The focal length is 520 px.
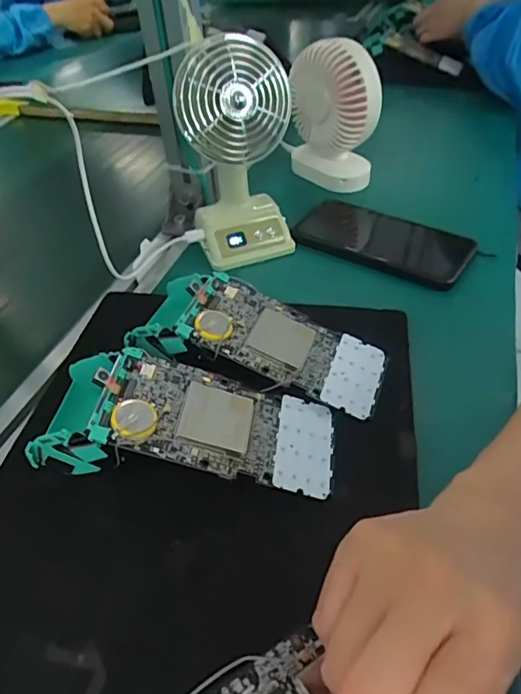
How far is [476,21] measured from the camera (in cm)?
82.9

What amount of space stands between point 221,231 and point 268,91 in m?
0.127

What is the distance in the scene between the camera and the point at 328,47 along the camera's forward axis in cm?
52.2

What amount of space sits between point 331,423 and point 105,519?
14.2 cm

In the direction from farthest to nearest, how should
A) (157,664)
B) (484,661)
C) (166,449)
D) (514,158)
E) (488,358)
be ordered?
(514,158)
(488,358)
(166,449)
(157,664)
(484,661)

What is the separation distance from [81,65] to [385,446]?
4.786ft

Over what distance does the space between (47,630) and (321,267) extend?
1.163 feet

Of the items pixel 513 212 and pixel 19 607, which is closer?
pixel 19 607

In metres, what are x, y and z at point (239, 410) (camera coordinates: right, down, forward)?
(-0.012, 0.038, 0.311)

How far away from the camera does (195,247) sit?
0.489m

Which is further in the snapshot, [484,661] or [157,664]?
[157,664]

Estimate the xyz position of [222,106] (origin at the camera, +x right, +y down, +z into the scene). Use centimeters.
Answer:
(-2.9, -18.5, 39.8)

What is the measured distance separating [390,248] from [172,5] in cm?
35.0

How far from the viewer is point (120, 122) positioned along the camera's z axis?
0.812 metres

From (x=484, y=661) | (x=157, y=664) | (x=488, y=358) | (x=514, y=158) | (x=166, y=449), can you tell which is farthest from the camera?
(x=514, y=158)

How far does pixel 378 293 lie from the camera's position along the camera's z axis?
1.521 feet

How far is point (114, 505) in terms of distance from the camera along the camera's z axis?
28.8 cm

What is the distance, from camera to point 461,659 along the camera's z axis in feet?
0.517

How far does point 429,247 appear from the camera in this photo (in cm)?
62.2

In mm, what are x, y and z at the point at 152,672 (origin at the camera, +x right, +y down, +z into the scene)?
(-48, 145, 235)

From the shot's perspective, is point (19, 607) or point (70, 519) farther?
point (70, 519)

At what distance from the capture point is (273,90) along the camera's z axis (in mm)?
408

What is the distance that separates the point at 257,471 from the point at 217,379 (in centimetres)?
6.6
